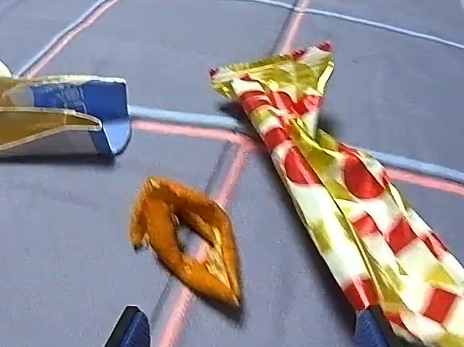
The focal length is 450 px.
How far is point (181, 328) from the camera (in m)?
0.151
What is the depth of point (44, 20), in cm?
30.4
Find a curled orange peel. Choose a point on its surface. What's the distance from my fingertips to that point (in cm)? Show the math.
Where the fingertips would meet: pixel (256, 334), depth ≈ 12.9 cm
Curled orange peel: pixel (166, 204), depth ≈ 16.7 cm
Ahead = object depth − fingertip depth = 16.7 − 12.9 = 3.8 cm
Right of the fingertips ≈ -3.3 cm
Down from the fingertips ≈ -3.9 cm
Total distance = √(ahead² + right² + down²) = √(3.8² + (-3.3)² + (-3.9)²) = 6.4 cm
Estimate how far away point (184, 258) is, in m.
0.164
